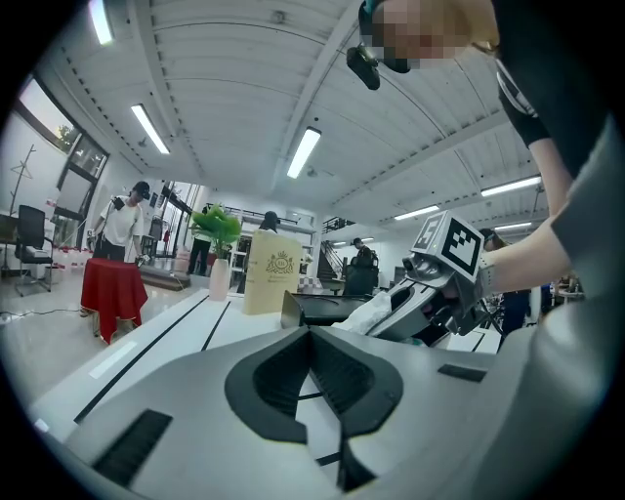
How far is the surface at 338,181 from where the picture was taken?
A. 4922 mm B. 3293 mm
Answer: B
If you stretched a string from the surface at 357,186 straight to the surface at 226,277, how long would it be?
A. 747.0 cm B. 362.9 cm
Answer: B
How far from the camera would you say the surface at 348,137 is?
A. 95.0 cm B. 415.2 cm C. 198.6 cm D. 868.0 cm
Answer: C
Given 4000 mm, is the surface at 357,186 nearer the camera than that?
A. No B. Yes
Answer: B
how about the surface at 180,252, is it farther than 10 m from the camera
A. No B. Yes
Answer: A
